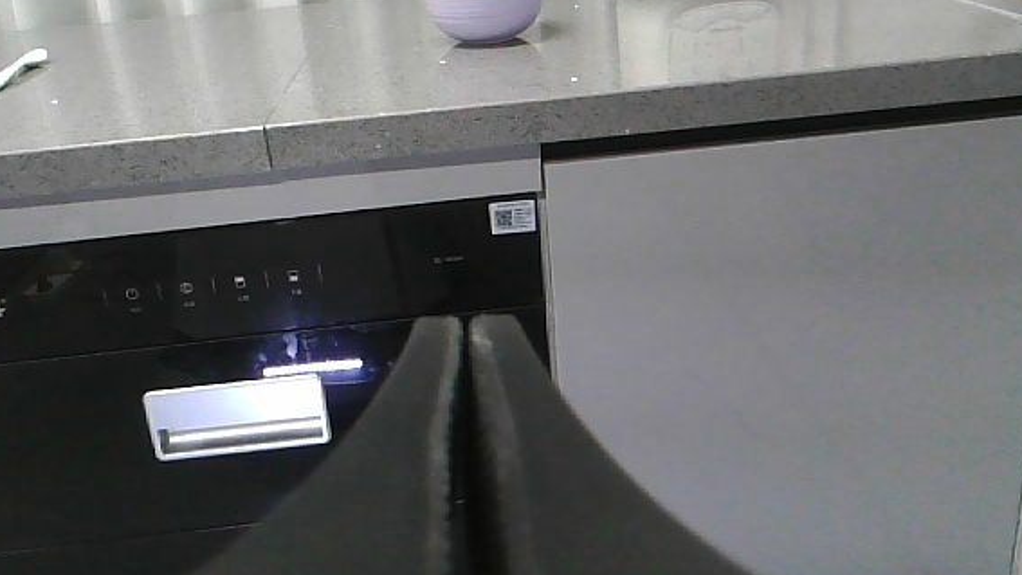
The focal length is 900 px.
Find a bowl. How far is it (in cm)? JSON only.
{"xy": [491, 8], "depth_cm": 91.2}
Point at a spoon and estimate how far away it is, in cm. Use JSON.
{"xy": [33, 56], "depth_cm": 107.0}
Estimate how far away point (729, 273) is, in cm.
81.9
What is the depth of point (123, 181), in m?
0.750
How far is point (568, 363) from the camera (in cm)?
84.8
